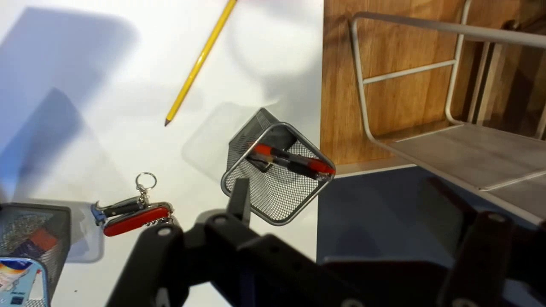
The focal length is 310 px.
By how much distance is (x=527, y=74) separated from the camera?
4.150 feet

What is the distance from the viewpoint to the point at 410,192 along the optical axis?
109.6 cm

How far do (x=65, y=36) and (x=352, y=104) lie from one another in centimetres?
99.8

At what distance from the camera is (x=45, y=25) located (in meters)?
0.319

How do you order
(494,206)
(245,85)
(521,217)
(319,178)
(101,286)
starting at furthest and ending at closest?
(494,206)
(521,217)
(101,286)
(245,85)
(319,178)

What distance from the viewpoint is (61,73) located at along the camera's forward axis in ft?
1.116

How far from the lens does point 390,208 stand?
1026 millimetres

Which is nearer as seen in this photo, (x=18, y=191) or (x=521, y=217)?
(x=18, y=191)

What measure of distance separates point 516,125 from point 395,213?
814 millimetres

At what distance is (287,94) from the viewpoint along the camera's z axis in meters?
0.404

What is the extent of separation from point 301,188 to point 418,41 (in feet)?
3.315

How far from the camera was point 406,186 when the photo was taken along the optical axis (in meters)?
1.138

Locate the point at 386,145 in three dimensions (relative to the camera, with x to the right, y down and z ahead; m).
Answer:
(0.403, -0.035, 1.132)

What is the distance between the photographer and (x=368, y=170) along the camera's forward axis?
1241mm

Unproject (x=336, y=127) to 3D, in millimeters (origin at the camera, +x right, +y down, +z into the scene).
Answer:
(236, -108, 1204)

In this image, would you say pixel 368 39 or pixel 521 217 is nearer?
pixel 521 217

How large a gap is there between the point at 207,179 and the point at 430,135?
969 millimetres
